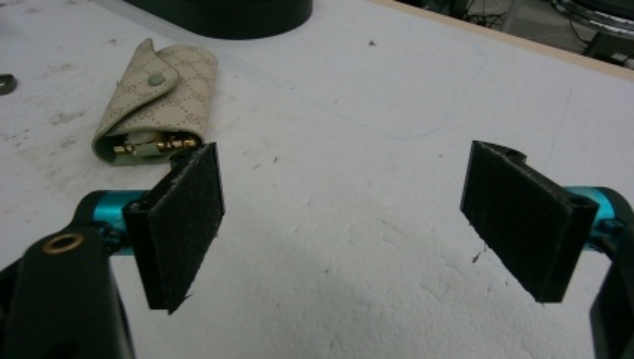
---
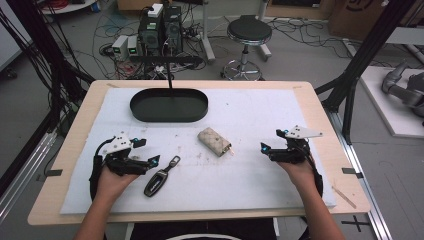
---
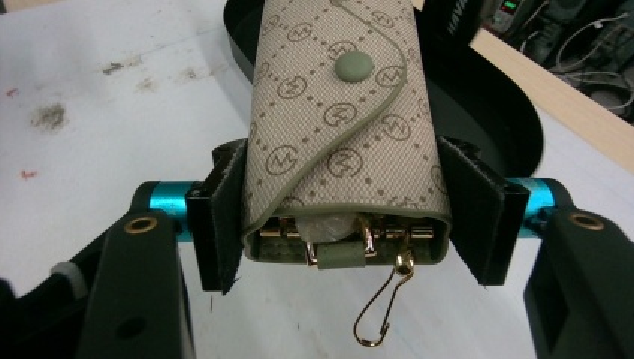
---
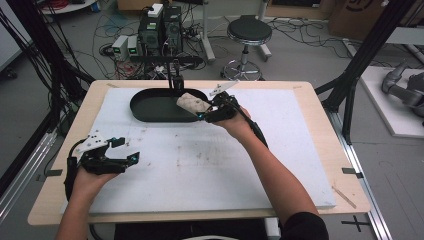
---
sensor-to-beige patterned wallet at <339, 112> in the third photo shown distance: 3.8 inches
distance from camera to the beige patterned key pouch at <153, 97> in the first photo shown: 7.7 inches
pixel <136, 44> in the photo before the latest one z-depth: 12.0 inches
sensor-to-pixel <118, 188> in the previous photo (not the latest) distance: 8.6 inches
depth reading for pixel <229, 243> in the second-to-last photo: 3.4 inches
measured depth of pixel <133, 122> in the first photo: 7.3 inches
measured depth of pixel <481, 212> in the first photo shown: 3.9 inches
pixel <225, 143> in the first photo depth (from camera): 8.4 inches
